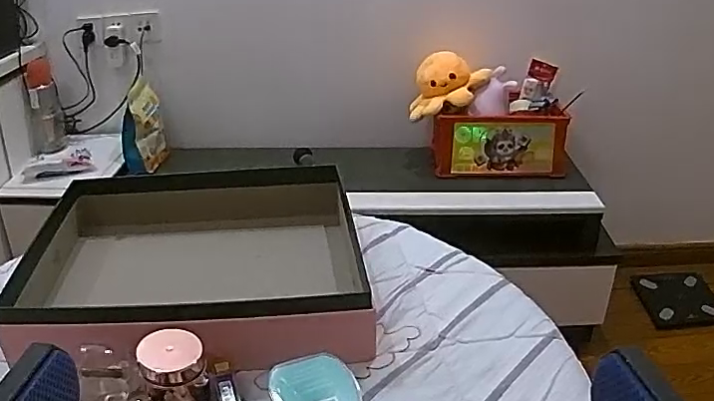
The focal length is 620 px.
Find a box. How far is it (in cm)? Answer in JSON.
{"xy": [468, 144], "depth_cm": 143.1}
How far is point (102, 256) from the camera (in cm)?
56.2
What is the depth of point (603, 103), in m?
1.59
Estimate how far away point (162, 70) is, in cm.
162.3
